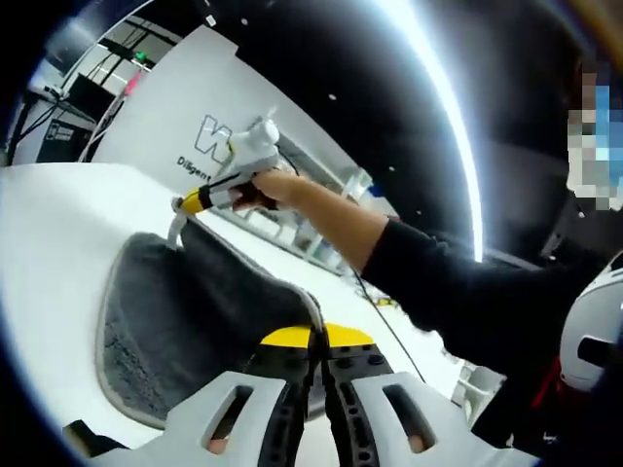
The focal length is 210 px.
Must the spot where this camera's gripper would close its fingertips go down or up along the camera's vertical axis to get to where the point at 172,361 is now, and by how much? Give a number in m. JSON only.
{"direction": "down", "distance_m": 0.051}

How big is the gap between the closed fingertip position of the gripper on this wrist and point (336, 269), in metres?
3.415

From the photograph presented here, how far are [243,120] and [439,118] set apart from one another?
249.7 cm

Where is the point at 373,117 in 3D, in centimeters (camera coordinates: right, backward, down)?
(79.8, -243.4, -158.1)

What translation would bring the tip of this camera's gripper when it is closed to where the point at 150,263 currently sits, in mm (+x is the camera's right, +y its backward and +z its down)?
(-218, -86, -10)

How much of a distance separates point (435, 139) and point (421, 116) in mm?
407

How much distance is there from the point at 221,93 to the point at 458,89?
111.17 inches

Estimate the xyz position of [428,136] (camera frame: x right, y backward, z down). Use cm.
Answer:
(150.3, -221.8, -127.0)

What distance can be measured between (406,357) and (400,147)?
300.0cm

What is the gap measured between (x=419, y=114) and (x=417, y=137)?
43.9 cm

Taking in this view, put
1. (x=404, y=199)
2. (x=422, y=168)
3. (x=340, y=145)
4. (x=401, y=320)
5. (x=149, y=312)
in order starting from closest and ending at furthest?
(x=149, y=312), (x=401, y=320), (x=422, y=168), (x=340, y=145), (x=404, y=199)

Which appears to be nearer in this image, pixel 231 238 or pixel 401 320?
pixel 231 238

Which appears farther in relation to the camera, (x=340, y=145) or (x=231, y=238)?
(x=340, y=145)

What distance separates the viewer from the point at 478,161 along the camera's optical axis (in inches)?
80.49

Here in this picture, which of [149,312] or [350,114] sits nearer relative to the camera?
[149,312]

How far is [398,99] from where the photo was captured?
6.339ft

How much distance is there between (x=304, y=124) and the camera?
2.929 meters

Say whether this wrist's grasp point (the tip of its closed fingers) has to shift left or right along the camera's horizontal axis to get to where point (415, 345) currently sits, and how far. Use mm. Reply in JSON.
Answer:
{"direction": "right", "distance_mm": 360}

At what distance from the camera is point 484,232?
3.335 meters

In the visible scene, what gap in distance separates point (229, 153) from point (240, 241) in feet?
7.036

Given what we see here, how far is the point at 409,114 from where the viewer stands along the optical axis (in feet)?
6.744

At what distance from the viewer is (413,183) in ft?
11.239

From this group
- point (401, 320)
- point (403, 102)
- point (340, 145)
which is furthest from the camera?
point (340, 145)

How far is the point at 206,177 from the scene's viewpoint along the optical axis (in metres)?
2.354

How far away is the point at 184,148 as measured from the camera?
205.2 centimetres

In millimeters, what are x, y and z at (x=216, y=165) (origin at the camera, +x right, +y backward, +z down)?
(-1282, -2383, -873)

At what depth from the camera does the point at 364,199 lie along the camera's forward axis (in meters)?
3.312
